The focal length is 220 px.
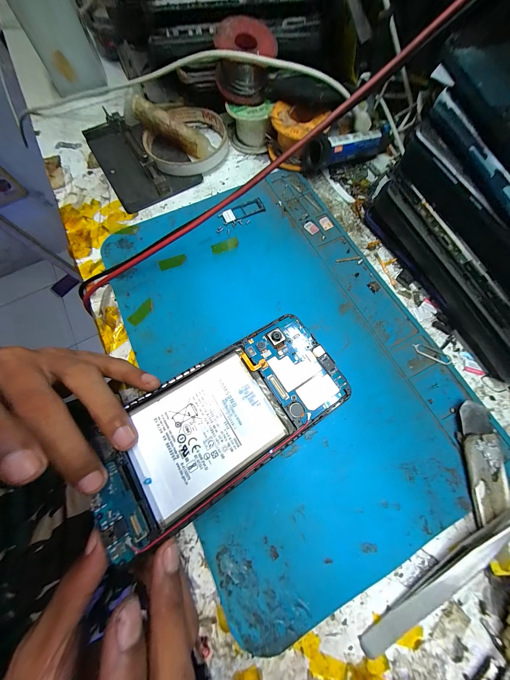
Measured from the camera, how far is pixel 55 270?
4.305 ft

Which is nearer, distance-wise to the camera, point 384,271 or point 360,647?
point 360,647

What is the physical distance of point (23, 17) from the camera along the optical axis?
206mm

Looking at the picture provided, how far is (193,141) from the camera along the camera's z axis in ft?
0.684

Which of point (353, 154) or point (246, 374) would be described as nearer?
point (246, 374)

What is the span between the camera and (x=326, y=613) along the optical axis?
117mm

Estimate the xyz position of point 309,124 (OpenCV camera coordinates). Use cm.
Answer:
(4.6, -18.2, 18.4)

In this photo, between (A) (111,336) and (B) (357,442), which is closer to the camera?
(B) (357,442)

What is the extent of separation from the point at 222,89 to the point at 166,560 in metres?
0.349

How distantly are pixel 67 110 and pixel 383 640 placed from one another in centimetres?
51.9

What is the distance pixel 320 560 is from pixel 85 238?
294 millimetres

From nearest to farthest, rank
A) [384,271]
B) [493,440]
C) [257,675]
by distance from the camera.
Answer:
[257,675] < [493,440] < [384,271]

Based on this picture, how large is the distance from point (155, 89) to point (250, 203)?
0.493ft

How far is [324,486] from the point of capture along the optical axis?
0.446 feet

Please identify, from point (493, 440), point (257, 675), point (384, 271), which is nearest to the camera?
point (257, 675)

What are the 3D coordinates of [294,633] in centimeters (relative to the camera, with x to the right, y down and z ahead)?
(2.0, 15.3, 11.4)

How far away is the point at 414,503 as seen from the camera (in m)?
0.132

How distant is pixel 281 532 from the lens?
0.128 m

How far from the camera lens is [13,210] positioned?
1.135 metres

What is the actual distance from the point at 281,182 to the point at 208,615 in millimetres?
316

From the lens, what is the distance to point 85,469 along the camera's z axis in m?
0.104

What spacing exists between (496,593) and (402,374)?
0.406 ft

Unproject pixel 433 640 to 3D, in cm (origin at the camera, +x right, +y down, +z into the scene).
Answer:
(9.4, 15.8, 11.5)
